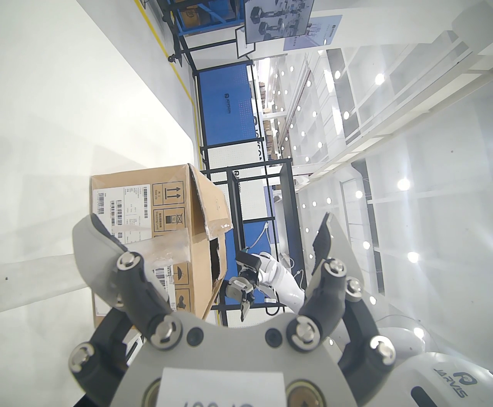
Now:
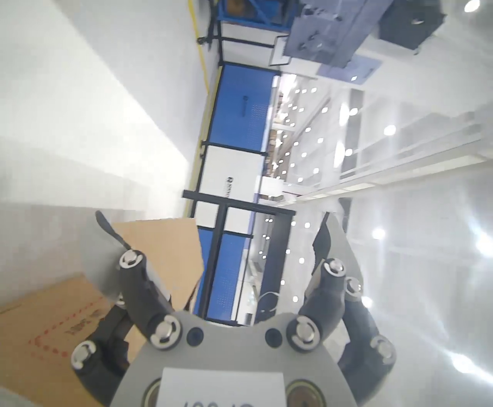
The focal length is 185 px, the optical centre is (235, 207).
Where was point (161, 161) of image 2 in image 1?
[172, 132]
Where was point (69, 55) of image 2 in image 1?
[114, 58]
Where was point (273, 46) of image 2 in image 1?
[235, 39]
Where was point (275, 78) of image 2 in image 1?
[248, 68]
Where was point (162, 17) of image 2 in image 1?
[135, 49]
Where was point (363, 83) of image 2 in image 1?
[331, 42]
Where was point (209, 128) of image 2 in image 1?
[203, 133]
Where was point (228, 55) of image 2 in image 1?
[199, 63]
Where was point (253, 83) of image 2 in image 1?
[229, 79]
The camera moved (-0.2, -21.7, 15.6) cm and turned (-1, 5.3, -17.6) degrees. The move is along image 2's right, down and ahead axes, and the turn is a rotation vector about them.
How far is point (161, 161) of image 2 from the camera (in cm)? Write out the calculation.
Same point in image 1: (172, 132)
Lens distortion: small
Without the rotation = (172, 132) rotated by (1, -5.3, 17.6) degrees = (180, 107)
Shift in y = 107 - 161 = -54 px
Pixels from centre = 107 - 207 = -100 px
Depth = (focal length · move down - pixels from centre · move ahead) / shift = (185 · (-21.7) - (-100) · 15.6) / (-54) = (-4014.5 - (-1560)) / (-54) = -2454.5 / (-54) = 45.5 cm
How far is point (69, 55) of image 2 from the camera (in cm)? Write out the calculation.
Same point in image 1: (114, 58)
Lens distortion: too large to triangulate
Depth by eye ≈ 16.9 cm
